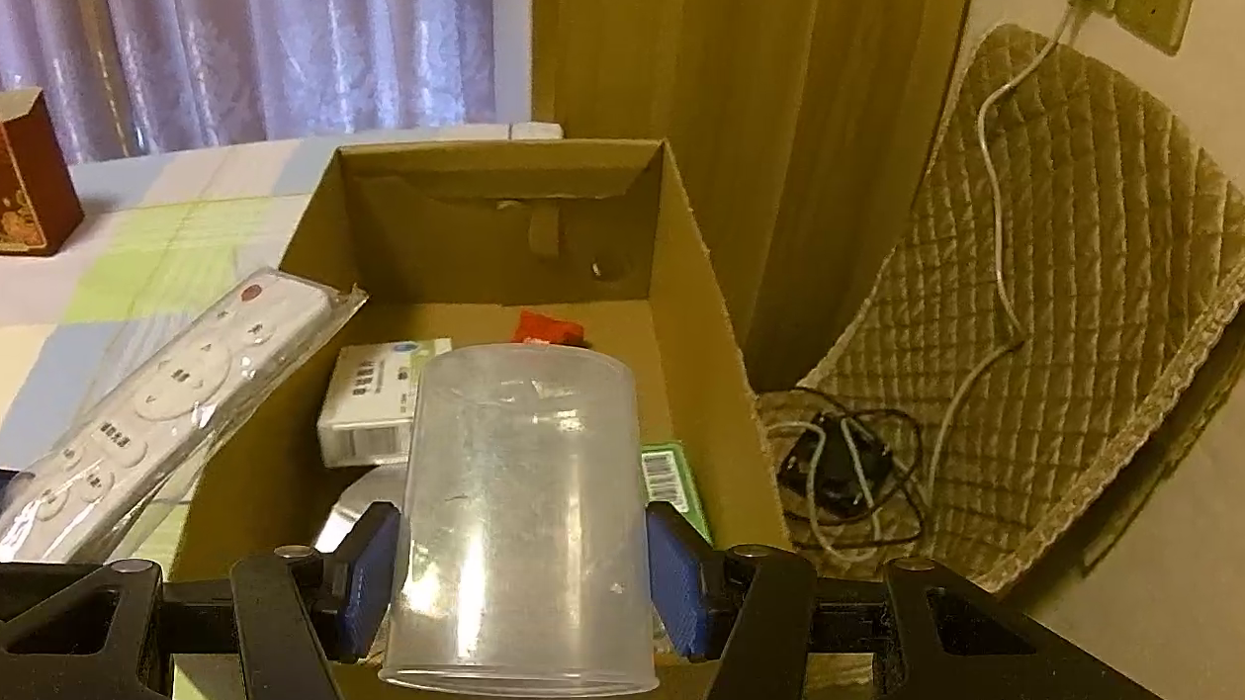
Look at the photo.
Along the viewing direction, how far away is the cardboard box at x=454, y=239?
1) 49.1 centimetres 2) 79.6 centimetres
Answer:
1
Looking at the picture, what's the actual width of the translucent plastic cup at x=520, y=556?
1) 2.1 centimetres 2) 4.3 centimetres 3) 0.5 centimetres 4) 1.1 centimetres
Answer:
2
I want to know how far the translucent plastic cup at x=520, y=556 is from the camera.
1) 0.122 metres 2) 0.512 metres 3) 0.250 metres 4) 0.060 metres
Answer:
1
